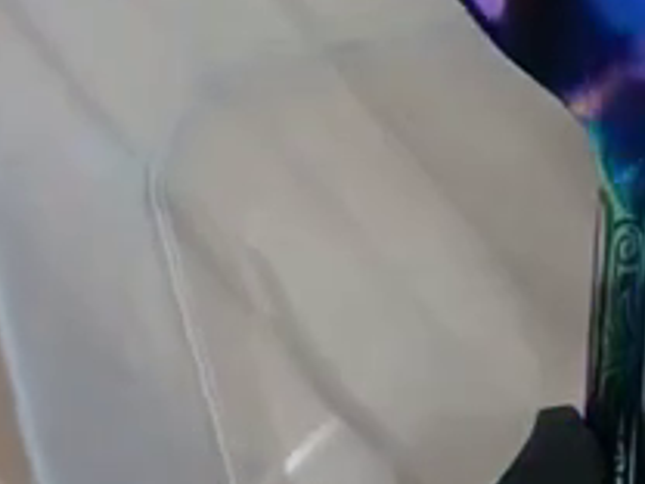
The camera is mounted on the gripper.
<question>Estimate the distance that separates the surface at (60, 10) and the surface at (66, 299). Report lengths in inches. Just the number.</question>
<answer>2.1</answer>
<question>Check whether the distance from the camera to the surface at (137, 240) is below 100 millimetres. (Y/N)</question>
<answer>N</answer>
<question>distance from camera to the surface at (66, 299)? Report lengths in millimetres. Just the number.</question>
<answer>184</answer>
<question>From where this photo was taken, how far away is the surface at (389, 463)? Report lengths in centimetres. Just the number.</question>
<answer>16.7</answer>
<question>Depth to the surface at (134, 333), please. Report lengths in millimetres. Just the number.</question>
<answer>181</answer>
